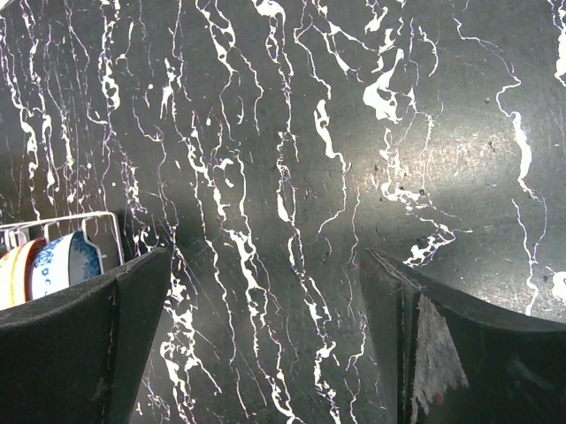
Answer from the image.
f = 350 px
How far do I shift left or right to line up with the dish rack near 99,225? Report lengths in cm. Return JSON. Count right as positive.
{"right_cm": -22.1}
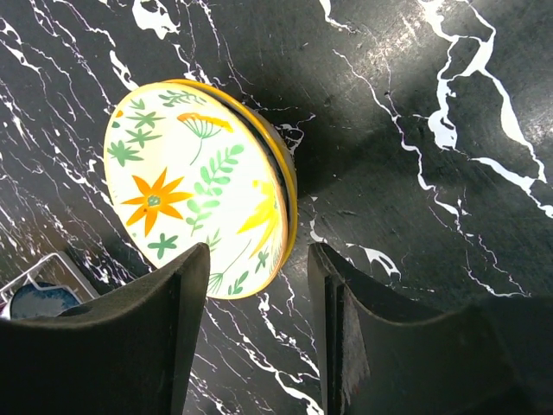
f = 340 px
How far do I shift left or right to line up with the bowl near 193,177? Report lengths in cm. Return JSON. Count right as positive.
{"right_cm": -4.8}
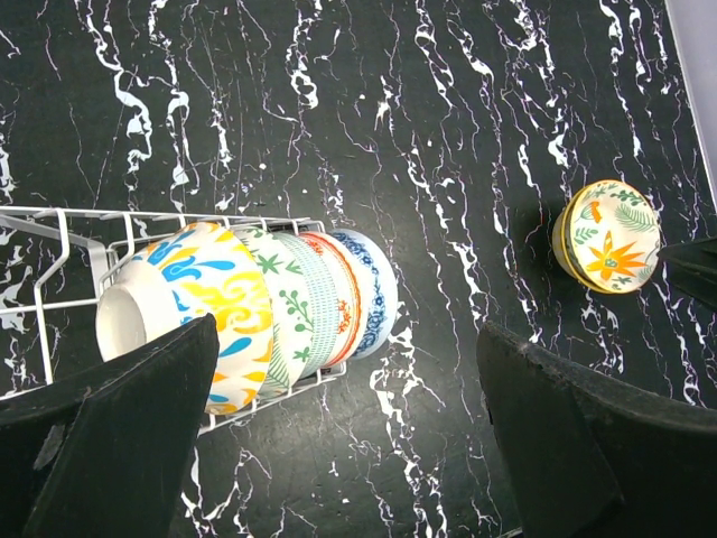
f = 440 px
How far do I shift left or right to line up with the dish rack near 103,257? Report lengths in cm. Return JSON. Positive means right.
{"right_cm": -21.6}
